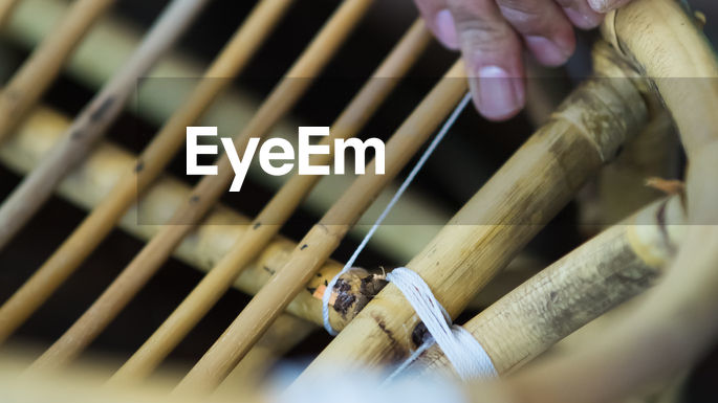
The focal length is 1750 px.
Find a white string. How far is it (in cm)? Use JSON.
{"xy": [388, 208], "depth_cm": 47.4}
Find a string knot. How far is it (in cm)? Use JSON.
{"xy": [441, 329], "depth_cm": 41.3}
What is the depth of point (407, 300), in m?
0.420
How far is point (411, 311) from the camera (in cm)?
41.8
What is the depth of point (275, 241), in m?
0.477
